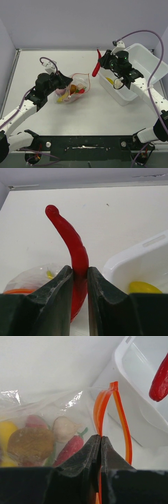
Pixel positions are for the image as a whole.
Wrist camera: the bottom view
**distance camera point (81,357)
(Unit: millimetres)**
463 millimetres.

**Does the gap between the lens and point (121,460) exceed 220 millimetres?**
Nope.

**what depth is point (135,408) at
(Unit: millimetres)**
360 millimetres.

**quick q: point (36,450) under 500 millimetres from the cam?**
Yep.

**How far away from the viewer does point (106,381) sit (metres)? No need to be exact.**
0.37 metres.

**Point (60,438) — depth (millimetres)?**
294 millimetres.

